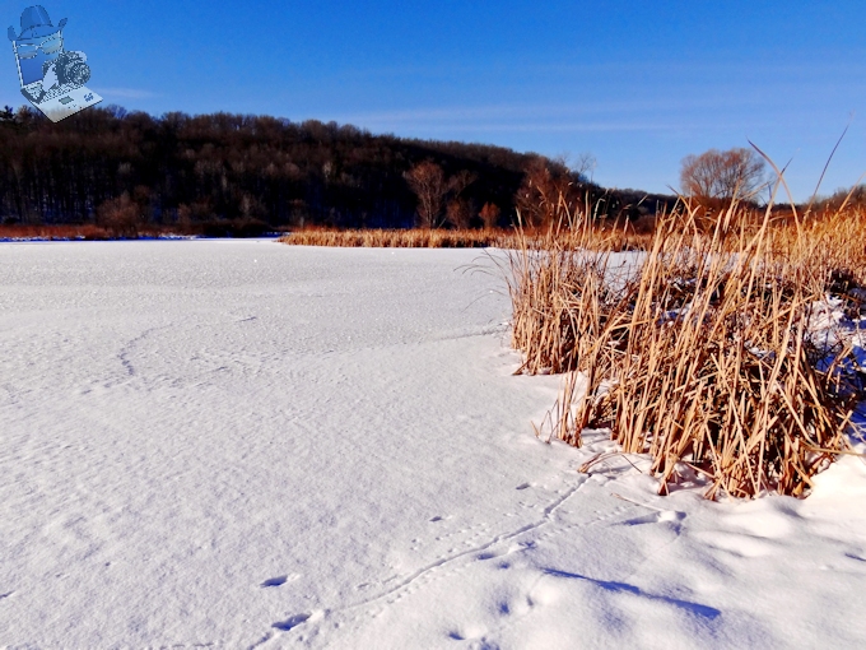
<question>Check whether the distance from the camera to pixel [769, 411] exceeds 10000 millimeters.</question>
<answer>no</answer>
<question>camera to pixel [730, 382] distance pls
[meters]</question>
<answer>Maybe 4.134 meters.</answer>
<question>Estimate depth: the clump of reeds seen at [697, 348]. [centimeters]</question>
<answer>Its depth is about 431.4 centimeters.</answer>
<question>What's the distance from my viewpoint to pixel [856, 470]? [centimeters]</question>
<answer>It's about 371.3 centimeters away.</answer>
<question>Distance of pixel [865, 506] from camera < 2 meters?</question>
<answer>no</answer>
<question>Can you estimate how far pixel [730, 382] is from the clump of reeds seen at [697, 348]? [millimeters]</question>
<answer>That's roughly 307 millimeters.</answer>
